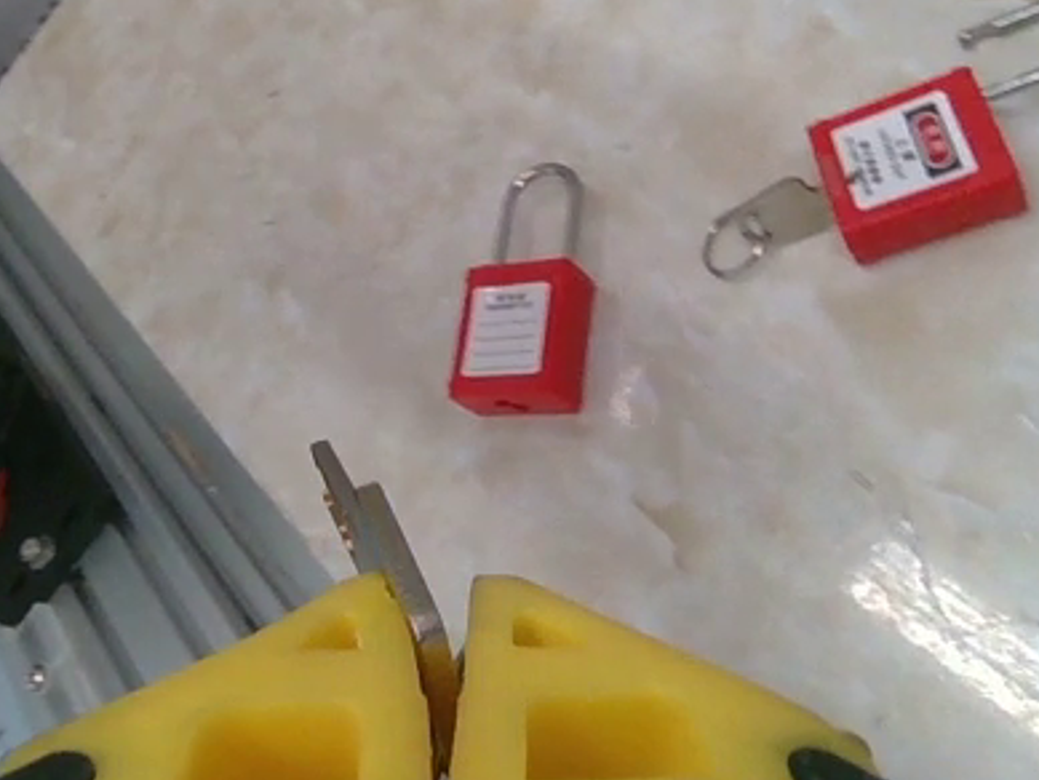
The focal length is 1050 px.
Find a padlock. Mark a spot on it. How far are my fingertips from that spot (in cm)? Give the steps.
Where the fingertips would meet: pixel (424, 640), depth ≈ 9.3 cm
Padlock: pixel (519, 359), depth ≈ 32.1 cm
Forward = object depth - fingertip depth = 32.1 - 9.3 = 22.8 cm
Right of the fingertips ≈ 3.0 cm
Down from the fingertips ≈ 0.0 cm
Straight-line distance = √(forward² + right² + down²) = √(22.8² + 3.0² + 0.0²) = 23.0 cm
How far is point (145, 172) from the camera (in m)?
0.524
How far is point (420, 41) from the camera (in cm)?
44.4
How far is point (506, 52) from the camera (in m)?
0.413
